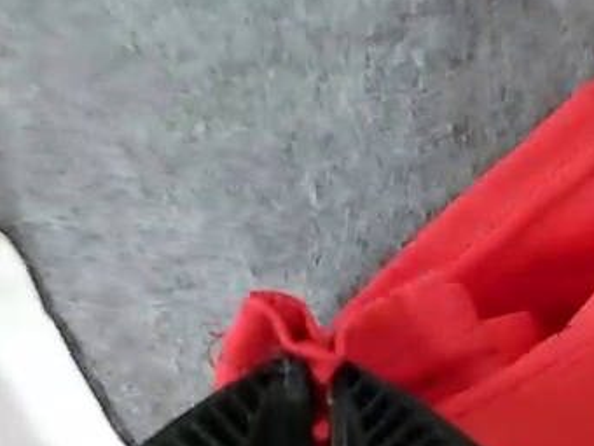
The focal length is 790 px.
lens-to-spot at pixel x=231, y=191 distance ... 0.20 m
3D dist the spot at pixel x=231, y=191 to the spot at pixel x=82, y=191 ... 0.04 m
dist the spot at pixel x=392, y=233 to the spot at pixel x=586, y=25 ... 0.07 m
the spot at pixel x=82, y=191 distance from viewpoint ... 0.21 m
the spot at pixel x=161, y=121 distance to camera ... 0.20 m
sensor-to-spot at pixel x=521, y=277 distance ... 0.20 m
